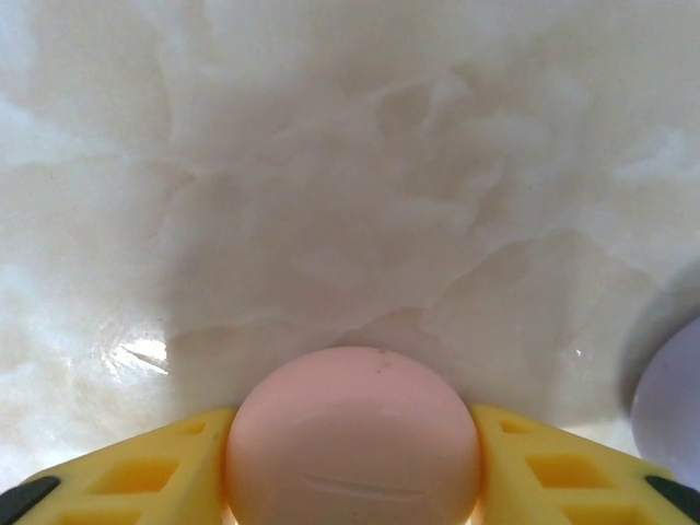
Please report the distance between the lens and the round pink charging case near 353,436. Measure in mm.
72mm.
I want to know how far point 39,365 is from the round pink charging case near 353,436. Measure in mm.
65mm.
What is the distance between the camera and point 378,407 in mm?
72mm.
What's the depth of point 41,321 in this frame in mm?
82mm.
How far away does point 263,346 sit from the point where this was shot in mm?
86mm.
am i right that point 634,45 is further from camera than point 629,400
No.
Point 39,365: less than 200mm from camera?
Yes.
